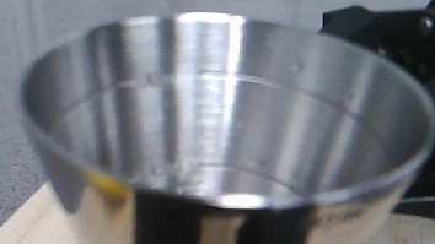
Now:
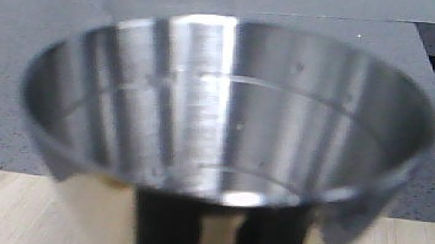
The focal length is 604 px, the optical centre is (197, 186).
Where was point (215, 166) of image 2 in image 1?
moved
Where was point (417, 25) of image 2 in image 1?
out of view
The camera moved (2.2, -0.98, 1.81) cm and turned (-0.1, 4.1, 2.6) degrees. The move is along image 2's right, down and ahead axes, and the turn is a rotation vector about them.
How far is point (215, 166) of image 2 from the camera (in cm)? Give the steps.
In image 1: it moved, so can't triangulate
Depth ≈ 11.5 cm
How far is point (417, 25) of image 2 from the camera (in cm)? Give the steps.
In image 1: out of view, so can't triangulate
Depth ≈ 73.5 cm
